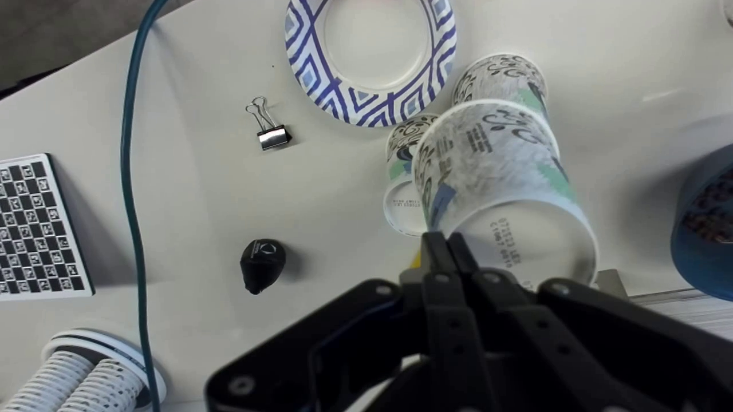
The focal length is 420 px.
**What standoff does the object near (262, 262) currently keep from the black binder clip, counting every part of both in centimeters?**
around 13.6 cm

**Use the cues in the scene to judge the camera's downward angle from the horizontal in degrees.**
around 55 deg

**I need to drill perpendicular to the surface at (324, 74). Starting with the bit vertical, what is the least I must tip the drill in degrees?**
around 63 deg

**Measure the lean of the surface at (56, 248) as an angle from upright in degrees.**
around 72 deg

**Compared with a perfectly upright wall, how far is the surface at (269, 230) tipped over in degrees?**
around 90 deg

